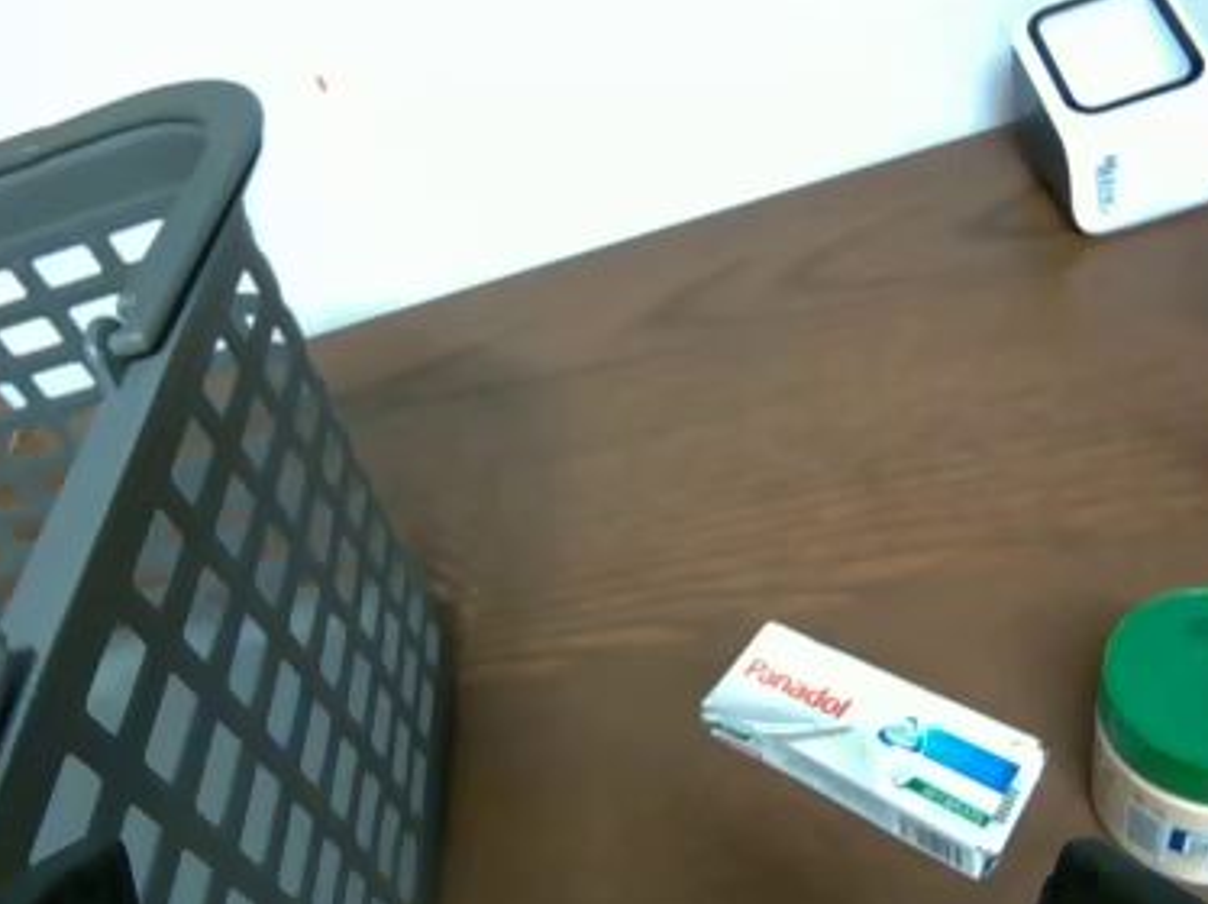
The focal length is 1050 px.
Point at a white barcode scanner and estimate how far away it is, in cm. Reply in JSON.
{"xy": [1132, 108], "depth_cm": 53.9}
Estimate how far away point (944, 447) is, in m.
0.513
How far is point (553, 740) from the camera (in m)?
0.469
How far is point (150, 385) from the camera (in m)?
0.244
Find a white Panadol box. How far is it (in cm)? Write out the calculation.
Position in the image: (873, 737)
Edge pixels: (731, 672), (1020, 816)
Size in the image = sqrt((1020 - 731)**2 + (816 - 672)**2) = 323 px
True size ~ 12.0 cm
Depth = focal length * true size / size in the image = 1050 * 12.0 / 323 = 39.0 cm
